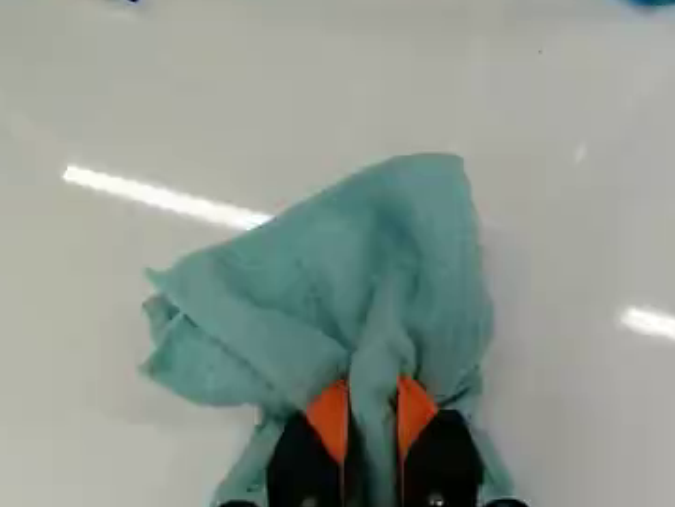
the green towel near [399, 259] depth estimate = 0.173 m
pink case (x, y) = no pink case in view
